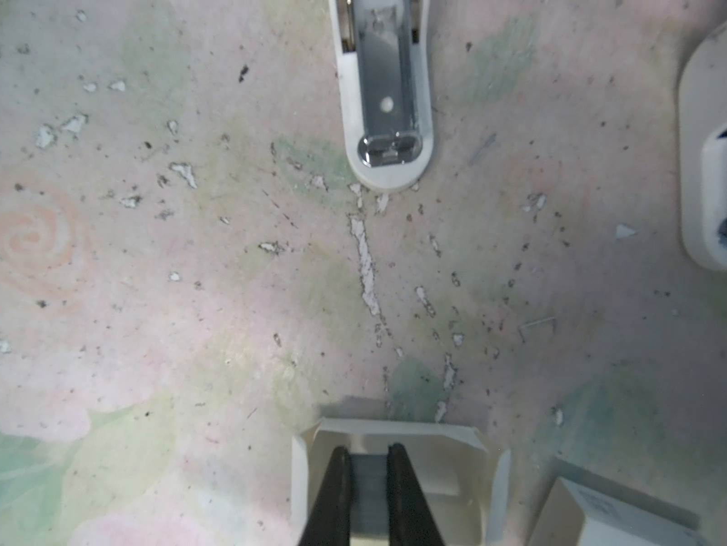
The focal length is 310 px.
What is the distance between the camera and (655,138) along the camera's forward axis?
0.101 meters

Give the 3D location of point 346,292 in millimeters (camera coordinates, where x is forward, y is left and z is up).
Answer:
(106, 6, -7)

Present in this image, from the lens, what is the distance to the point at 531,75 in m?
0.102

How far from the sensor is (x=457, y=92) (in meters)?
0.103

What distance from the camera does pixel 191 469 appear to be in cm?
10.9

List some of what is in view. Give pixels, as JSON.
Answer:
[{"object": "white tray", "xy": [398, 428]}]

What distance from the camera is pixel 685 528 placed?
3.95 inches

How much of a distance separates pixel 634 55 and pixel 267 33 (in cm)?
11.9

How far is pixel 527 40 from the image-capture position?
10.2 centimetres

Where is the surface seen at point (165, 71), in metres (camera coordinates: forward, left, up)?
(0.106, 0.066, 0.063)

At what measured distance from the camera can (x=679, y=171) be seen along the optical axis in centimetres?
10.1

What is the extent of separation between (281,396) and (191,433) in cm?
3.5

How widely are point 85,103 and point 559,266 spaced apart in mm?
168

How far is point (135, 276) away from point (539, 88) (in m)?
0.149

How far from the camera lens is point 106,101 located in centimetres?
10.7
